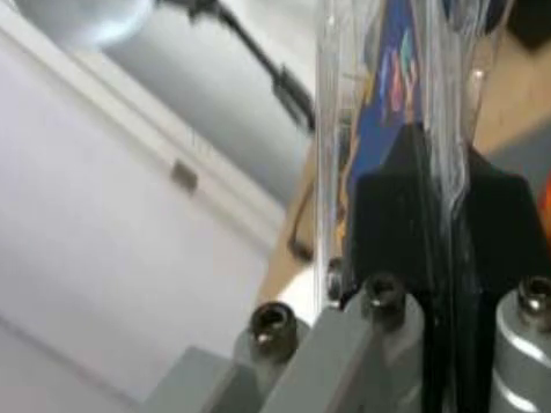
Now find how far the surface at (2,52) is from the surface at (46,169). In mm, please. approximately 147 mm
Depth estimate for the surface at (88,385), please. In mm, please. approximately 1117 mm
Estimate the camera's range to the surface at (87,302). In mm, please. approximately 1047 mm
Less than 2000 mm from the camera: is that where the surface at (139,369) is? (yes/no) yes
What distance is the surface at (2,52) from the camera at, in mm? approximately 909 mm
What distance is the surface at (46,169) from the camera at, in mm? approximately 963 mm
